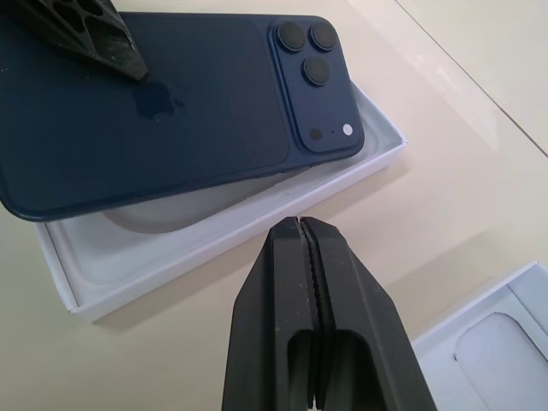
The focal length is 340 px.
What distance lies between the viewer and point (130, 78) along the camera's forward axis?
136 millimetres

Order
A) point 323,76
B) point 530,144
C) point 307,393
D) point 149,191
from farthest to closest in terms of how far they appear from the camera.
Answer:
point 530,144
point 323,76
point 149,191
point 307,393

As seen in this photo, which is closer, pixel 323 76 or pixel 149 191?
pixel 149 191

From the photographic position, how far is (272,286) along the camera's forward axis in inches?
2.58

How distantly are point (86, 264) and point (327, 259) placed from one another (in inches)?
4.95

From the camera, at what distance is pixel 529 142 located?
256 millimetres

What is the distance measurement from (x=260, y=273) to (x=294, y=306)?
13 mm

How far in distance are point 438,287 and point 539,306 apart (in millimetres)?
57

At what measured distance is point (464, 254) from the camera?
20.2cm

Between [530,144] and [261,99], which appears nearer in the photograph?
[261,99]

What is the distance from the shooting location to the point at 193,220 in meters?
0.175

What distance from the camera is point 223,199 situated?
0.183 metres

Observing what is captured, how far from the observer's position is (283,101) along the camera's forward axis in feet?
0.574

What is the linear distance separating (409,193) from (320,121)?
0.256 feet

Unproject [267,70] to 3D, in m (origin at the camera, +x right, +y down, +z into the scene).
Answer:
(-0.001, -0.069, 0.174)

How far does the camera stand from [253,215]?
17.7cm

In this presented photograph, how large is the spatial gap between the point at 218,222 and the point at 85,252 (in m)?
0.063

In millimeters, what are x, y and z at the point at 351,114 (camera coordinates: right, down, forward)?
(48, -53, 196)

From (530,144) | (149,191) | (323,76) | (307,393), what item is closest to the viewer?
(307,393)

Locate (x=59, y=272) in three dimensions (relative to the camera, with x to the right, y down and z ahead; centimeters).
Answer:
(-9.0, 2.9, 14.3)

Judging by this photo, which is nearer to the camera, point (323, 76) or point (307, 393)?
point (307, 393)

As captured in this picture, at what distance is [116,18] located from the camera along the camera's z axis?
0.129 meters

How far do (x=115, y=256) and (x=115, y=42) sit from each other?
9.2 centimetres
